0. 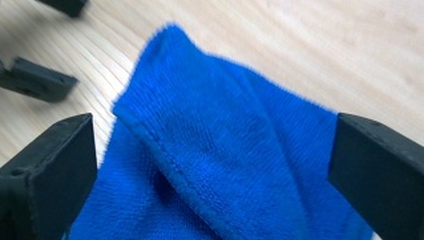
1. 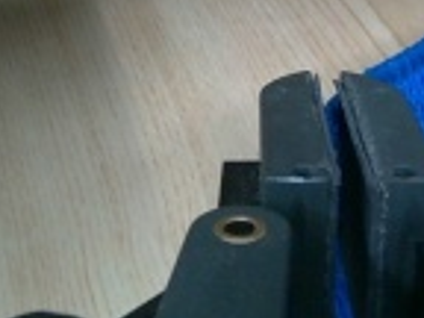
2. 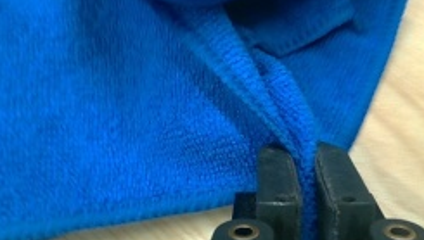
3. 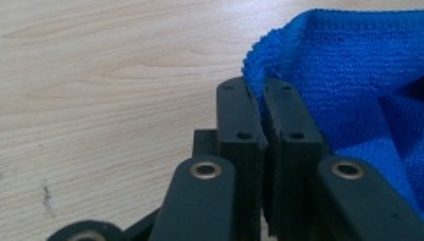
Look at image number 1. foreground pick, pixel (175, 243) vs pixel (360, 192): Pixel (360, 192).
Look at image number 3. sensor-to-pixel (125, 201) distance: 16.8 centimetres.
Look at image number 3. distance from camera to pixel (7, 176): 17.3 centimetres.
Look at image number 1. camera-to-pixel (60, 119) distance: 15.6 centimetres.
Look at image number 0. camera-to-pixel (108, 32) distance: 23.2 centimetres.
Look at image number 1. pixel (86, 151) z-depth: 15.1 centimetres.
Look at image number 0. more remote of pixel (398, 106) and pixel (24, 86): Pixel (398, 106).
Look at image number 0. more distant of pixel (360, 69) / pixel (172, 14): Pixel (172, 14).
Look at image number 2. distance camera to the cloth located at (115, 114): 12.6 centimetres.
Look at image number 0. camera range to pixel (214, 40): 22.6 centimetres.
